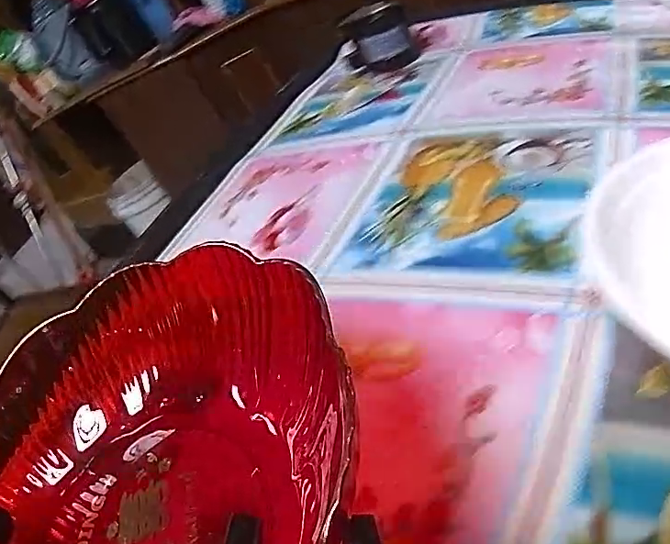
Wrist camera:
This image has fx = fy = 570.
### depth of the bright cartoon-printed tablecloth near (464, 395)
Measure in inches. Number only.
7.9

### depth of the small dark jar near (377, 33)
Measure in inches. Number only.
18.6

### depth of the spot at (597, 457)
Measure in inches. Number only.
6.3

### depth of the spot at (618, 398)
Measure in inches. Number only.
6.8

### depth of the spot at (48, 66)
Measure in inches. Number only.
63.2

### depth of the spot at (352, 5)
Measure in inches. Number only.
49.1

